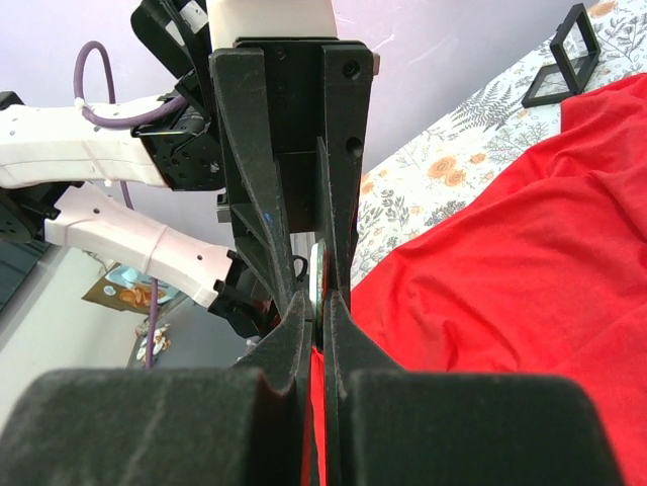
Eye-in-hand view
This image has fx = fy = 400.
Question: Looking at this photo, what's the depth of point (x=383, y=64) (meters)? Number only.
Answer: 0.633

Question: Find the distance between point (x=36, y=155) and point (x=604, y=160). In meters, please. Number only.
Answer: 0.519

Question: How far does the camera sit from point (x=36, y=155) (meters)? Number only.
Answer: 0.336

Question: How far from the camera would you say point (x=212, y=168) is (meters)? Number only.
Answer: 0.297

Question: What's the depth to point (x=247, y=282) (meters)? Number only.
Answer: 0.482

